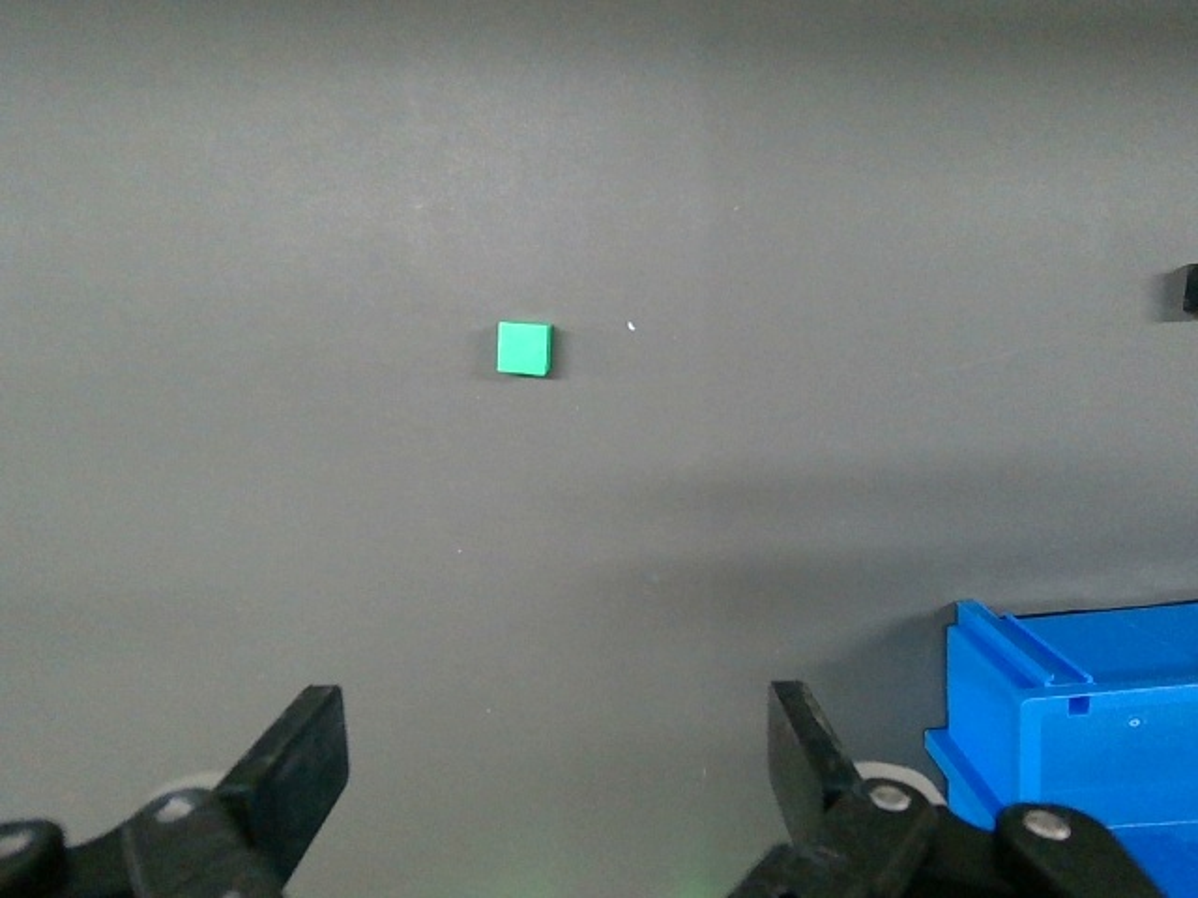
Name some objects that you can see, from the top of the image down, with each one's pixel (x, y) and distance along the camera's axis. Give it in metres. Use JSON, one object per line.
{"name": "green cube", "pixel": [525, 348], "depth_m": 0.534}
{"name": "blue plastic bin", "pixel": [1095, 713], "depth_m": 0.459}

